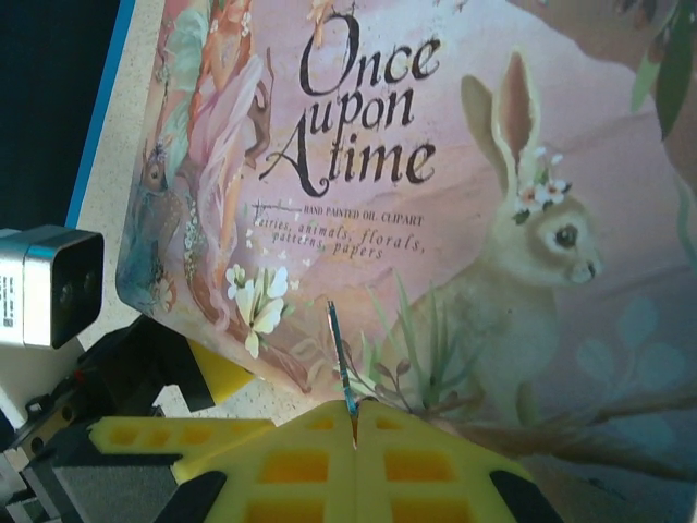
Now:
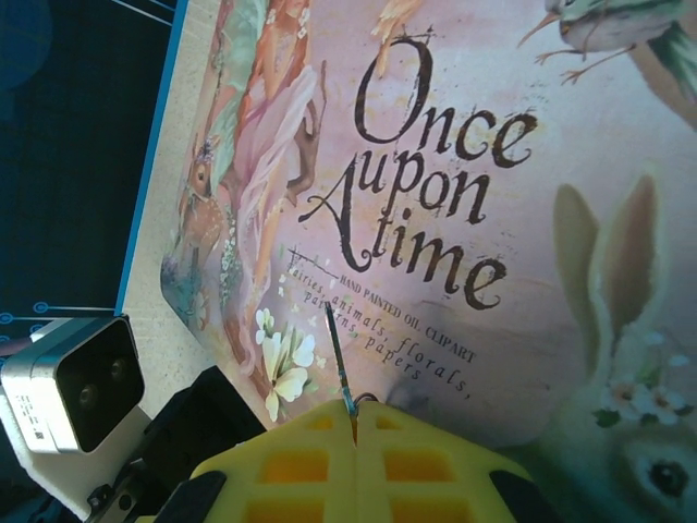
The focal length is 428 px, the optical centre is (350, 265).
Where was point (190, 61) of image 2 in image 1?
[150, 21]
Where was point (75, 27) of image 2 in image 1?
out of view
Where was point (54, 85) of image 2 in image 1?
out of view
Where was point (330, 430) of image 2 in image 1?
on the gripper
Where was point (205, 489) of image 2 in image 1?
on the gripper
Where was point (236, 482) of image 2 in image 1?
on the gripper
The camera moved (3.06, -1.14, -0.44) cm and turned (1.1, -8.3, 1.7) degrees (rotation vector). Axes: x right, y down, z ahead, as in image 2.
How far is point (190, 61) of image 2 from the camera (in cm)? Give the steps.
Same point in image 1: (150, 21)
Lens distortion: small
With the camera's turn undone = (150, 21) rotated by (-1.1, 8.3, -1.7) degrees = (216, 49)
Disparity in x = 216 - 190 = 26 px
Pixels from centre = 216 - 350 = -134 px
Depth = (focal length * move right - pixels from centre * move ahead) / disparity = (428 * 3.06 - (-134) * (-0.44)) / 26 = (1309.68 - 58.96) / 26 = 1250.72 / 26 = 48.1 cm
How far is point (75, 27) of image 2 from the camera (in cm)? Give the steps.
Same point in image 1: out of view, so can't triangulate
Depth ≈ 51.8 cm
